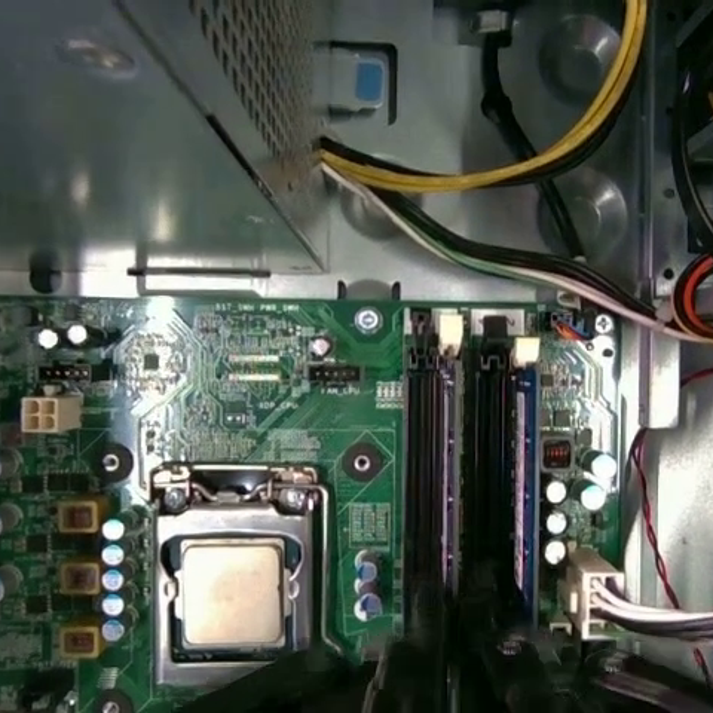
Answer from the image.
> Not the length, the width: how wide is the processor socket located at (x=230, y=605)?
32 mm
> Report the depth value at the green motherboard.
174 mm
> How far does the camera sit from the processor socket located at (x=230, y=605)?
174 mm
